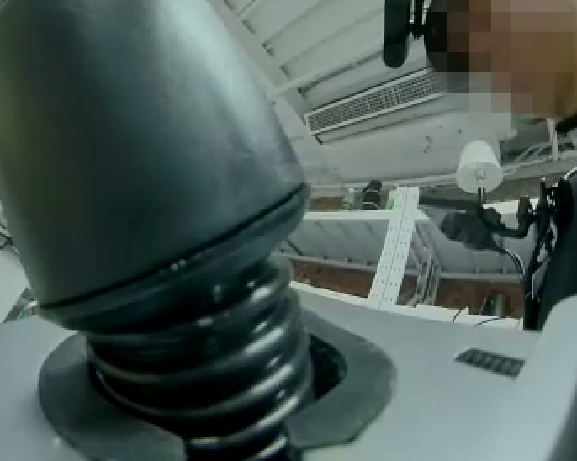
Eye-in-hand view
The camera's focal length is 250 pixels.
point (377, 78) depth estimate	171 centimeters.
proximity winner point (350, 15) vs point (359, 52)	Point (350, 15).
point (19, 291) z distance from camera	187 centimeters.
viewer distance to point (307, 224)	173 centimeters.
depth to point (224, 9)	142 centimeters.
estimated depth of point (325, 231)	170 centimeters.
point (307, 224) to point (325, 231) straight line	13 centimeters.
